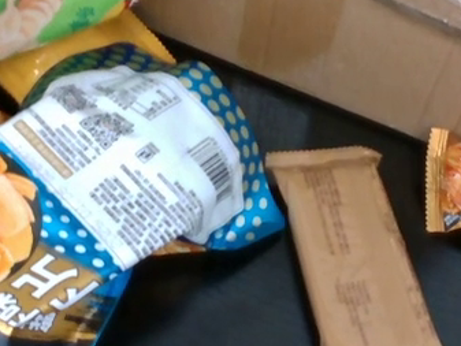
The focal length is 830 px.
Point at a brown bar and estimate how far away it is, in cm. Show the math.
Location: (359, 278)
Endpoints: (305, 283), (408, 257)
Apparent size = √((408 - 305)² + (283 - 257)²) = 106 px
Actual size ≈ 5.6 cm
Distance = focal length · actual size / apparent size = 830 · 5.6 / 106 = 43.8 cm
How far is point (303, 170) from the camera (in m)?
0.444
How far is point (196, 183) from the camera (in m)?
0.387
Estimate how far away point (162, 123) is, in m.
0.394
